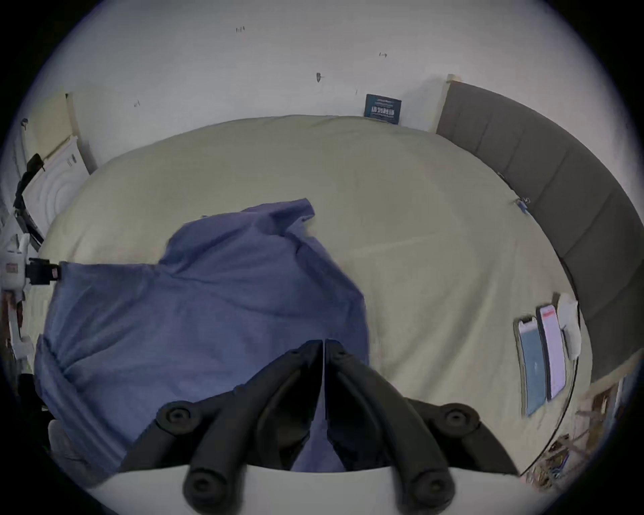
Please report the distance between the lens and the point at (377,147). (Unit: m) 0.415
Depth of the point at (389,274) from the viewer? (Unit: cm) 19.5
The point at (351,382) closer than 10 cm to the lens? yes
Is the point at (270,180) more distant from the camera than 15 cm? yes
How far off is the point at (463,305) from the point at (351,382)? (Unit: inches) 7.2
